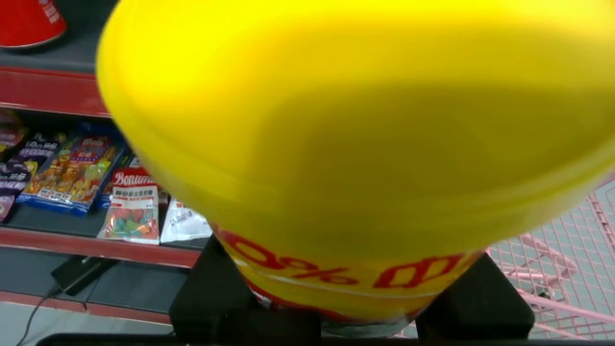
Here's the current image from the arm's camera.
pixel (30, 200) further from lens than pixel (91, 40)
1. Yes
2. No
1
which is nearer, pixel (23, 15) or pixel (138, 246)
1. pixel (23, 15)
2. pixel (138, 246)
1
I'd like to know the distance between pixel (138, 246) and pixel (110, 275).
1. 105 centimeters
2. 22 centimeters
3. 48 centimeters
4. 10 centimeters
3
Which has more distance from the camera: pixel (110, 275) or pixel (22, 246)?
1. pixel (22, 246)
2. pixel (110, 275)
2
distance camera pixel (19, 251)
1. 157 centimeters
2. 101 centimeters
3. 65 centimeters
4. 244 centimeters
2
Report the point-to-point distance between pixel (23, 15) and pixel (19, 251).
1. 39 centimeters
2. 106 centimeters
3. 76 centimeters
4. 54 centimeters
2
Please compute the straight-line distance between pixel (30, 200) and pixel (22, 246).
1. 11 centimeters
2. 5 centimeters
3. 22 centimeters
1
